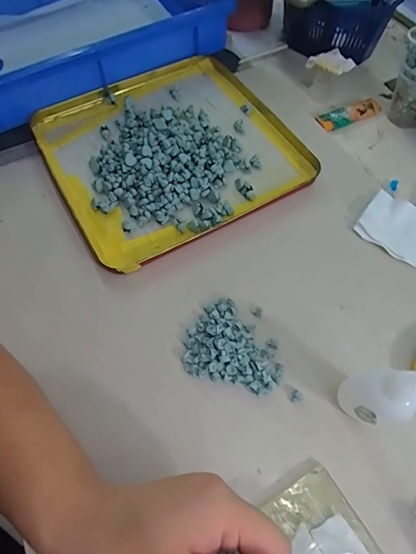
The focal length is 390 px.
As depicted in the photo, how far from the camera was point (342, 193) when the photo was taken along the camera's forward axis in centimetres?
39.0

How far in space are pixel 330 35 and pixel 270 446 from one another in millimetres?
481

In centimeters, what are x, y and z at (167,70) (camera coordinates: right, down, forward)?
(-5.1, -25.9, 49.6)

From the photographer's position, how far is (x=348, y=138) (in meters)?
0.45

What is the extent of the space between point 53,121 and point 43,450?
1.261 ft

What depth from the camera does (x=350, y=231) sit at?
0.37 meters

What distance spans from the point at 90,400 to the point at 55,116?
33.8cm

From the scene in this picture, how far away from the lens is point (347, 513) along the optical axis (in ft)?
0.84

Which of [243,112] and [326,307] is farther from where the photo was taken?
[243,112]

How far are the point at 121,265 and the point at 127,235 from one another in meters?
0.04

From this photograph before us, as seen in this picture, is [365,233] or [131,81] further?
[131,81]

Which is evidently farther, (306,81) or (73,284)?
(306,81)

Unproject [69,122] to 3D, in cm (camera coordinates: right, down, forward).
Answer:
(-16.7, -18.6, 47.6)

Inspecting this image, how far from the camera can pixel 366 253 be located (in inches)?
14.20

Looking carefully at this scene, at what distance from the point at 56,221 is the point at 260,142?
227mm

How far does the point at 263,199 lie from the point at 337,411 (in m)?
0.20

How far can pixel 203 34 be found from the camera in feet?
1.59

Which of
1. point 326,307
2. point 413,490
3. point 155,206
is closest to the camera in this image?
point 413,490

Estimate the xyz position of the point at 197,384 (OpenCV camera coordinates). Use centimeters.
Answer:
(-0.8, 8.3, 30.2)

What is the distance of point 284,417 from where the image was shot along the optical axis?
29.1 cm

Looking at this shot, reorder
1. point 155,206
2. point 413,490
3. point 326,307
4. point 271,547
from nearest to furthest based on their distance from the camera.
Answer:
point 271,547, point 413,490, point 326,307, point 155,206

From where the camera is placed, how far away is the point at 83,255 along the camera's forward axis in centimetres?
36.3

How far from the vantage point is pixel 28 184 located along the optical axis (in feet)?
1.41
